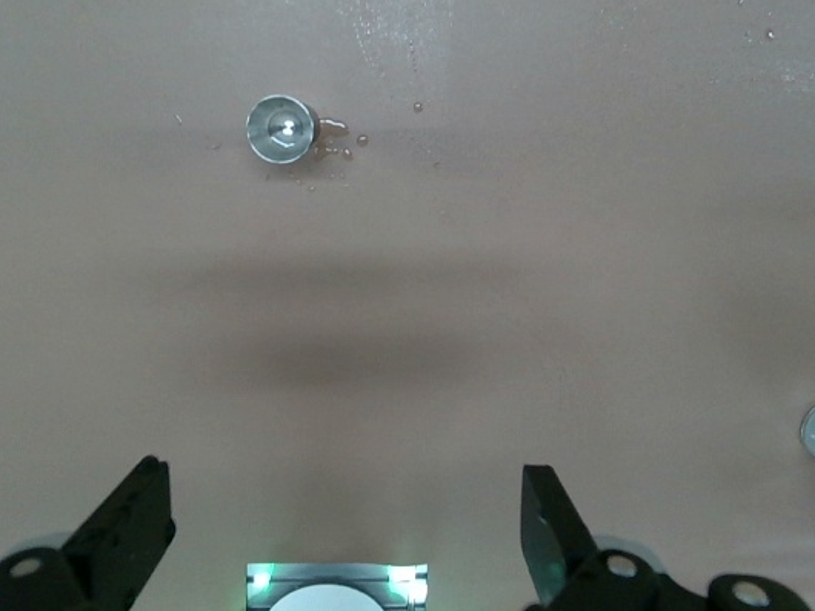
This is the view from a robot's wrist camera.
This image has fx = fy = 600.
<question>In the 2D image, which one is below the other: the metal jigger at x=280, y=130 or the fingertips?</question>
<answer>the fingertips</answer>
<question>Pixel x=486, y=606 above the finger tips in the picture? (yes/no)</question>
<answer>no</answer>
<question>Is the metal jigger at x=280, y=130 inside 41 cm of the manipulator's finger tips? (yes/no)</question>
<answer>yes</answer>
